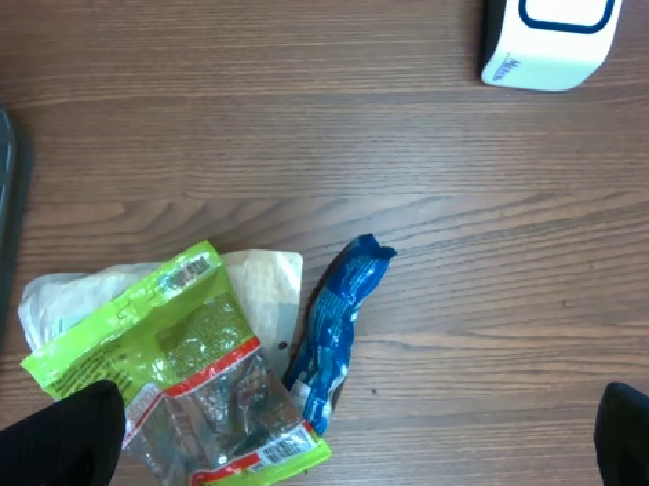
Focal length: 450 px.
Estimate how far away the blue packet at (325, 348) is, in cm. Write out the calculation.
Actual size ≈ 15.4 cm
Edge pixels: (300, 412), (371, 234)
Apparent size = √((371 - 300)² + (412 - 234)²) = 192 px
Depth = focal length · actual size / apparent size = 450 · 15.4 / 192 = 36.1 cm
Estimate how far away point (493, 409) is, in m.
0.397
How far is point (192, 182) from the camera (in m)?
0.380
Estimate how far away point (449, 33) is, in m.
0.397
